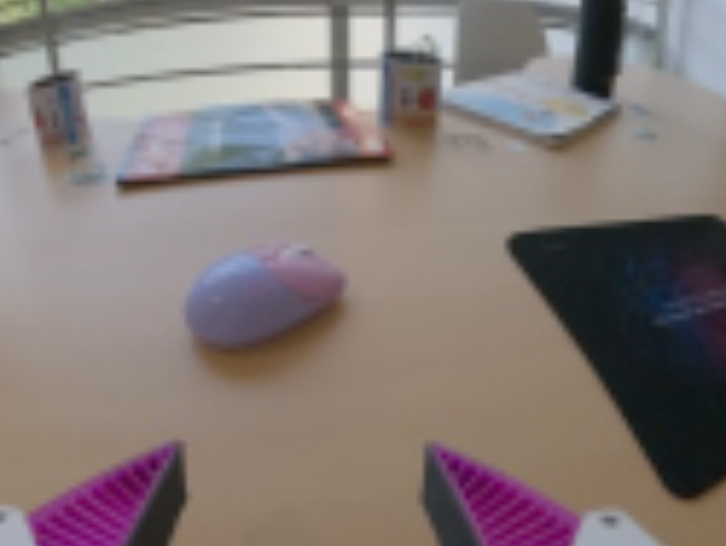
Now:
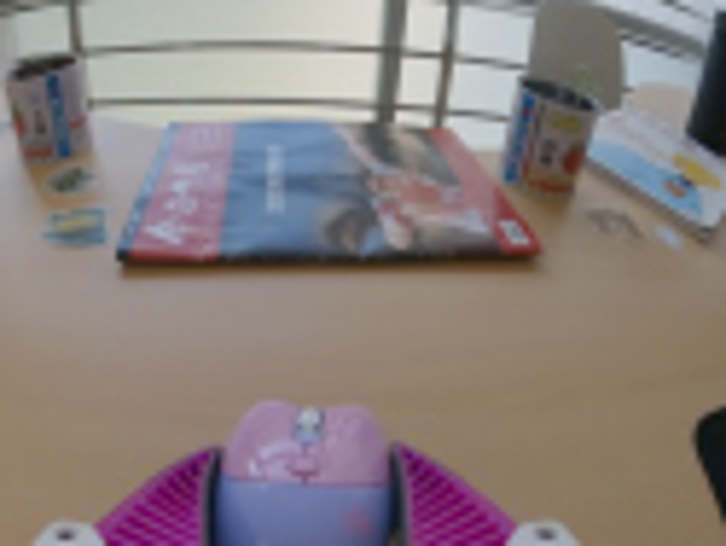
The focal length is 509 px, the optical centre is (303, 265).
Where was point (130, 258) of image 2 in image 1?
[124, 182]
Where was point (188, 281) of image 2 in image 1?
[160, 190]
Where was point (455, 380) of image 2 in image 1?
[321, 217]
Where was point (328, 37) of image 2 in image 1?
[281, 58]
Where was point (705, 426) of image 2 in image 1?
[519, 239]
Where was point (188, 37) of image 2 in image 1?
[157, 69]
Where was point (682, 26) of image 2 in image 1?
hidden
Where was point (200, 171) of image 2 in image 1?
[167, 138]
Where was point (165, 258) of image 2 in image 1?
[146, 180]
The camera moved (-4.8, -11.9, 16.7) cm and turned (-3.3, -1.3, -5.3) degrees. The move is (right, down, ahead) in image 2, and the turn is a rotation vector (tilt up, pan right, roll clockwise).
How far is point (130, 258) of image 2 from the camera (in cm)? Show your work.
Same point in image 1: (124, 182)
Lens distortion: too large to triangulate
Estimated depth ≈ 30.5 cm
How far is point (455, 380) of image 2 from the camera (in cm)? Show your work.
Same point in image 1: (321, 217)
Lens distortion: too large to triangulate
Estimated depth ≈ 24.4 cm
